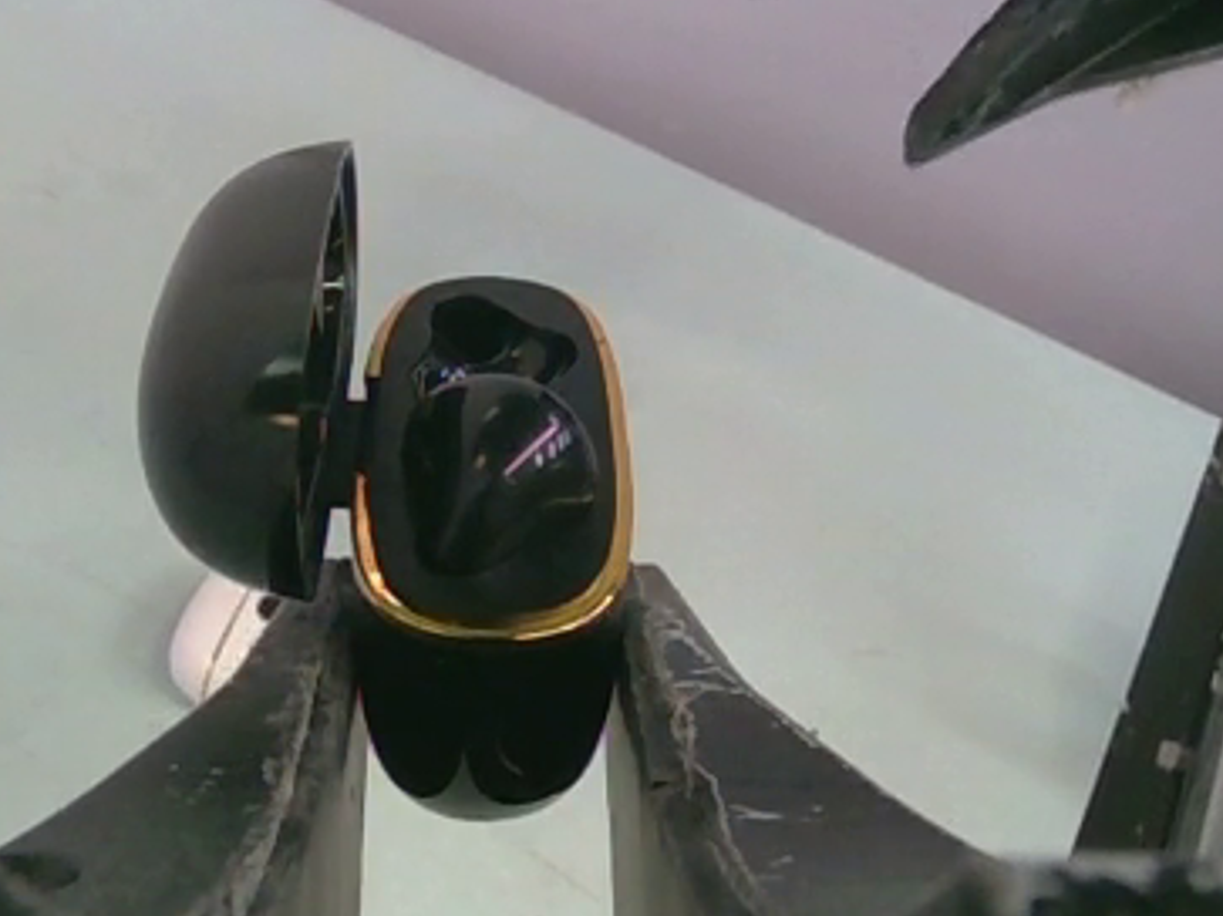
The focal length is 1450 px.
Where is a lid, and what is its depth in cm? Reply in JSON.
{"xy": [247, 351], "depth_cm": 10.6}
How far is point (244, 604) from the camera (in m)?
0.398
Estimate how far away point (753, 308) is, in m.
0.650
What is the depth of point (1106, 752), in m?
0.472
